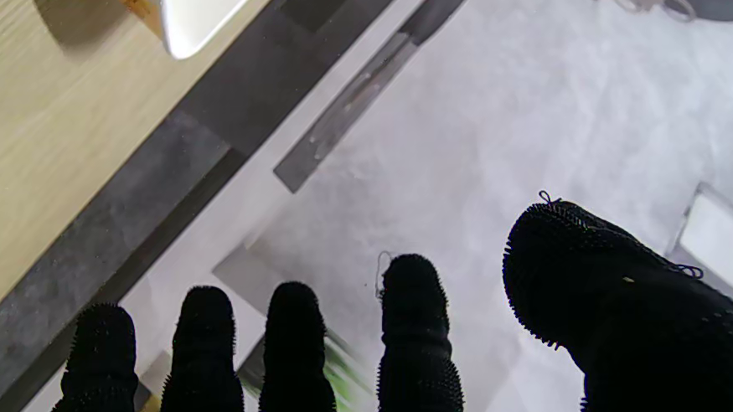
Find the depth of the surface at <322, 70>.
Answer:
Maybe 20.9 inches.
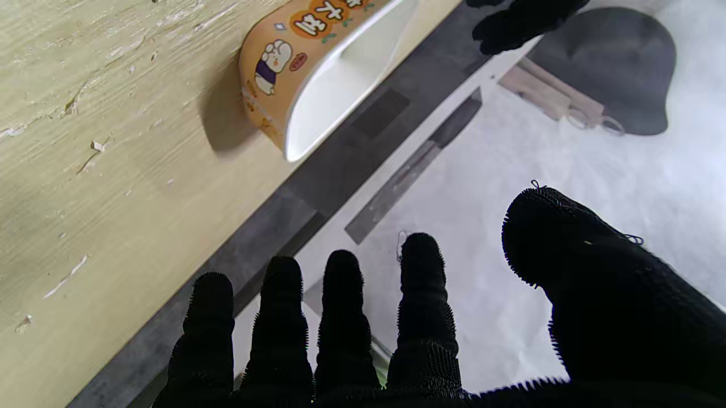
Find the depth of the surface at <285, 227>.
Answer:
Maybe 19.3 inches.
